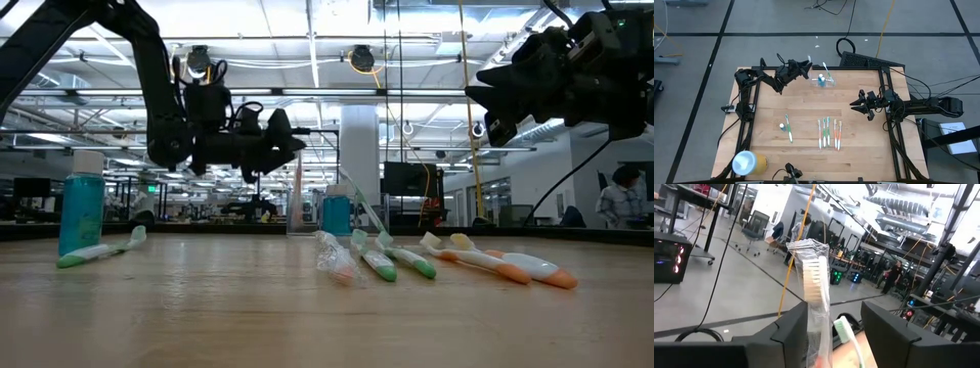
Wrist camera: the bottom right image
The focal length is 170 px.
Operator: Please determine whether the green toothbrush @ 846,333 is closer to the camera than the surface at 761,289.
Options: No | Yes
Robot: Yes
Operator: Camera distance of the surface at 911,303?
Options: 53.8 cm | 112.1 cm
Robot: 112.1 cm
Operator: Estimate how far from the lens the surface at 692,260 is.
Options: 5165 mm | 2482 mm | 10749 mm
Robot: 2482 mm
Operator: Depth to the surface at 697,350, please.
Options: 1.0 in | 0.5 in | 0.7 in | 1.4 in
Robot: 1.4 in
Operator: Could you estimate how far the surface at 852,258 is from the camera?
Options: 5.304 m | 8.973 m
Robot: 5.304 m
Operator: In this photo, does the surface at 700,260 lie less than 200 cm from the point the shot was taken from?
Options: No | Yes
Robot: No
